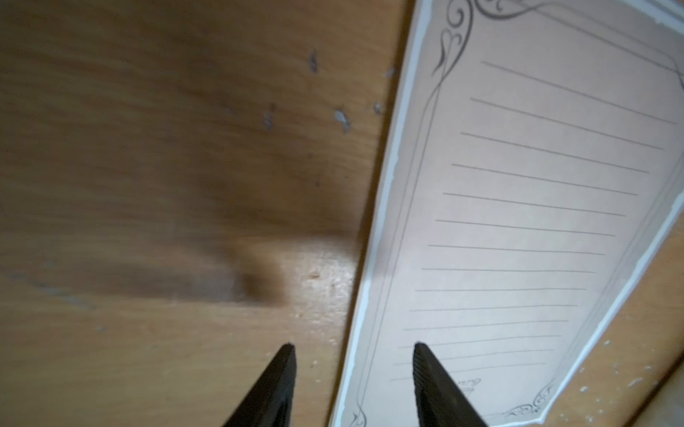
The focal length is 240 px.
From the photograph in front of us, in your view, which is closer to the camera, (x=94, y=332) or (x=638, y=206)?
(x=94, y=332)

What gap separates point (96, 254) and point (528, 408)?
0.958 ft

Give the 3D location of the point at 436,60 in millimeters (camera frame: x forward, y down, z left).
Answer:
(84, -50, -33)

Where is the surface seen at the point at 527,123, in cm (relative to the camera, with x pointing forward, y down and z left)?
(10.1, -3.5, -7.8)

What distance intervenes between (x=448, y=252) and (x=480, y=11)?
0.290ft

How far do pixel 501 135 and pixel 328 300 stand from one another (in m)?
0.10

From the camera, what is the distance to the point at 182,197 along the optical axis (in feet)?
0.27

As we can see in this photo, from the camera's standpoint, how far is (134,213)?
0.08 metres

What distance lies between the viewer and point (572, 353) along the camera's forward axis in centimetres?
17.7

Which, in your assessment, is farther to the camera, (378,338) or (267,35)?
(378,338)

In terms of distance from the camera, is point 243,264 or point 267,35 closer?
point 267,35

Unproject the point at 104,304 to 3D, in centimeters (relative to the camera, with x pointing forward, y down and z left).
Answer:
(8.9, 3.0, 8.5)

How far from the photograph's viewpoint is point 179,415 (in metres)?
0.12

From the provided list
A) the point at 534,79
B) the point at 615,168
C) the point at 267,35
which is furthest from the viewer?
the point at 615,168

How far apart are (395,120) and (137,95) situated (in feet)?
0.26

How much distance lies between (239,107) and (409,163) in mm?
62

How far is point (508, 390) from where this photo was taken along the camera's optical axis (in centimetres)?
17.4

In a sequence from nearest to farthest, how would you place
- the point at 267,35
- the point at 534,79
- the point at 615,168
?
the point at 267,35
the point at 534,79
the point at 615,168

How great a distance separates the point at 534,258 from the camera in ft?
0.43

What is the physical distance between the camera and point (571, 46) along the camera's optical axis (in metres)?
0.09

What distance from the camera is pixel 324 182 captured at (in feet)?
0.30

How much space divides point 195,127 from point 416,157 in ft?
0.25

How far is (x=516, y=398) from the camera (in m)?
0.18
